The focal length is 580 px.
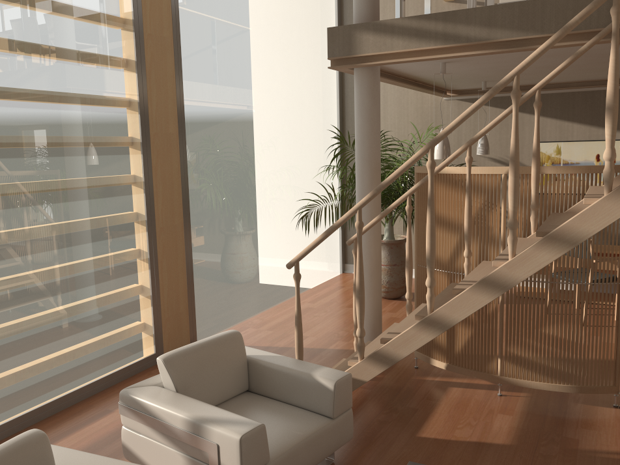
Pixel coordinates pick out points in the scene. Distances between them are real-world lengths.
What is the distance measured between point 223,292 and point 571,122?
449cm

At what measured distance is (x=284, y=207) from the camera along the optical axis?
22.4ft

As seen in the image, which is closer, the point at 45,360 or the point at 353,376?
the point at 353,376

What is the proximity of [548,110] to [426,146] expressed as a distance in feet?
14.9

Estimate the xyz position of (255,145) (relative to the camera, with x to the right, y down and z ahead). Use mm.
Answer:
(-586, -936, 6208)

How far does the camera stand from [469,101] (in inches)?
288

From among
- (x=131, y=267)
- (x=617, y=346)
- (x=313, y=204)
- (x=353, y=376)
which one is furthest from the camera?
(x=313, y=204)

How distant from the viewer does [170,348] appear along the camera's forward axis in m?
5.10

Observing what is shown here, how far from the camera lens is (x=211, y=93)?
5.49m

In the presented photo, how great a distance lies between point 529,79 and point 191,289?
4.21 m

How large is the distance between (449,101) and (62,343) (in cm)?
547

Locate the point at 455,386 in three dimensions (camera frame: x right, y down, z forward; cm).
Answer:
(109, 116, 436)

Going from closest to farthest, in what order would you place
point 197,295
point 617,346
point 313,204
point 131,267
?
point 617,346 < point 131,267 < point 197,295 < point 313,204

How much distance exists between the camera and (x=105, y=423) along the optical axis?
153 inches

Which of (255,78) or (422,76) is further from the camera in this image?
(255,78)

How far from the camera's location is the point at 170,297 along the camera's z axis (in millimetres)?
5077

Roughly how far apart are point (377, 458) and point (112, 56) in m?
3.41

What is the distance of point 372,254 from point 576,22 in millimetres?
2363

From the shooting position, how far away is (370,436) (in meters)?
3.64

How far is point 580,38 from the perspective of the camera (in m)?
3.65

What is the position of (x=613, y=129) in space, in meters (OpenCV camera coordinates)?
(1.39, -0.47, 2.67)

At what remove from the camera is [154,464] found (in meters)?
2.90
